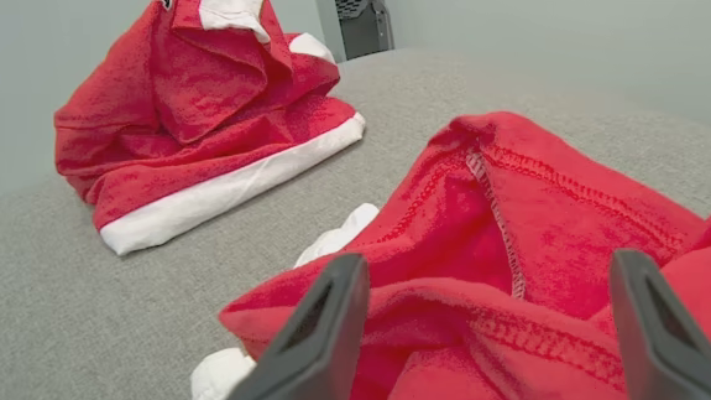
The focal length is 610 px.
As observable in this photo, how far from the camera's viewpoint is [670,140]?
1.214ft

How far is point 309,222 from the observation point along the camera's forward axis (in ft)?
1.168

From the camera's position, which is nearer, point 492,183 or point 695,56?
point 492,183

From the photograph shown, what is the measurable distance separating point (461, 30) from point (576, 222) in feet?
2.856

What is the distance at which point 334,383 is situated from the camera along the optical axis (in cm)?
8.9

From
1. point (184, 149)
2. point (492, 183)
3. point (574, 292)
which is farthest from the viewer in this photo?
point (184, 149)

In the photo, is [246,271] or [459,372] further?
[246,271]

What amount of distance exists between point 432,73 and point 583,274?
0.376m

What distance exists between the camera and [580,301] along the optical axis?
0.562 feet

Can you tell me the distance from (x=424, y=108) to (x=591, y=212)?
11.25 inches

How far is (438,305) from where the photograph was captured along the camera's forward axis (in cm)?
14.5

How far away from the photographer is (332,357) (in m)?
0.089

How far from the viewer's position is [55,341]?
33.0 centimetres

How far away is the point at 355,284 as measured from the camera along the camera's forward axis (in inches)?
4.05

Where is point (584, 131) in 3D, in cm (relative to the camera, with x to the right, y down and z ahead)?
(15.4, -4.6, 39.3)

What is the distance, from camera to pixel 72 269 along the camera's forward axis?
37.6cm

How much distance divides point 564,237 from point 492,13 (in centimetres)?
80.9

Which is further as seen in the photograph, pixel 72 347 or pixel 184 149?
pixel 184 149

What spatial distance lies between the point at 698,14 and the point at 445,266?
589 mm

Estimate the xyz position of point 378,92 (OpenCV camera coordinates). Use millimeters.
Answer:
(21, -87, 505)

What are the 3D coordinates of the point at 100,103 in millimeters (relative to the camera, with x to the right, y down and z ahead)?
(-140, -54, 375)

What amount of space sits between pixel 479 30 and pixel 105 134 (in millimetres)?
708

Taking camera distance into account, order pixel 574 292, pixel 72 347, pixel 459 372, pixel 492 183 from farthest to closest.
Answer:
pixel 72 347 → pixel 492 183 → pixel 574 292 → pixel 459 372
